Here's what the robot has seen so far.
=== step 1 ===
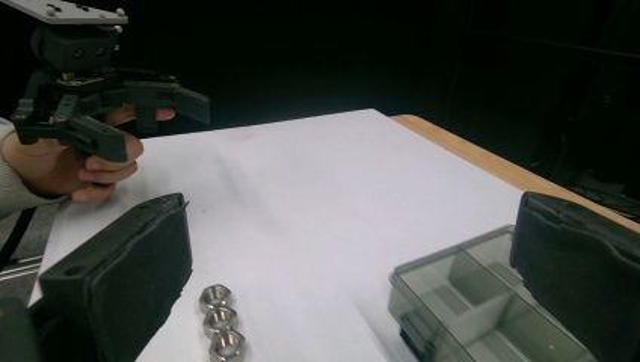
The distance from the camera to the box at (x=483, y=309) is 20.5 cm.
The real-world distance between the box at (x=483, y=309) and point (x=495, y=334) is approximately 4.5 cm.
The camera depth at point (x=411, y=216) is 35.2 cm.
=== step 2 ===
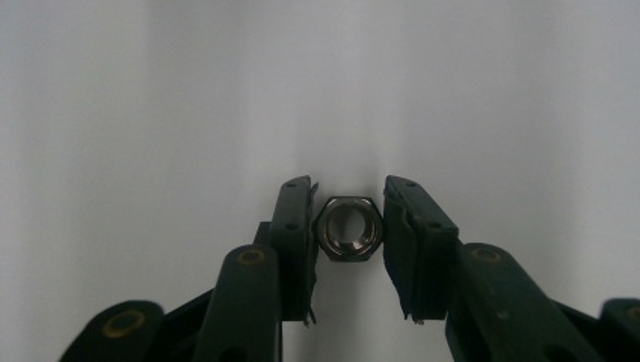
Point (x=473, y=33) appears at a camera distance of 11.1 cm.
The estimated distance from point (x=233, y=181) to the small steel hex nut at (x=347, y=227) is 4.2 cm.
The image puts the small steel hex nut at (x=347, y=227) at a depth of 10.6 cm.
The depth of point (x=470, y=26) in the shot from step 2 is 11.1 cm.
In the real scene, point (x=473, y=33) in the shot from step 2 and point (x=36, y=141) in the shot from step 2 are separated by 15.5 cm, point to point.
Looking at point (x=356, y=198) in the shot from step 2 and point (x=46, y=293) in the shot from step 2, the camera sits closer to point (x=356, y=198) in the shot from step 2.
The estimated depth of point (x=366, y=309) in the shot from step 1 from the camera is 24.9 cm.
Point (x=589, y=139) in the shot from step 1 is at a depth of 120.3 cm.
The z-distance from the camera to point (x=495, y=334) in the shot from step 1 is 23.3 cm.
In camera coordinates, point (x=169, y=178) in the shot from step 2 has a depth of 11.4 cm.
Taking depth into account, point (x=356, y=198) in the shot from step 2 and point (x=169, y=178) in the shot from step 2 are 6.6 cm apart.
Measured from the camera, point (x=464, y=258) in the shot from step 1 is 24.7 cm away.
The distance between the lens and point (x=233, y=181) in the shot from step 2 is 11.4 cm.
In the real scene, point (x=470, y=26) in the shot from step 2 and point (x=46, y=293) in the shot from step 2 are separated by 17.5 cm, point to point.
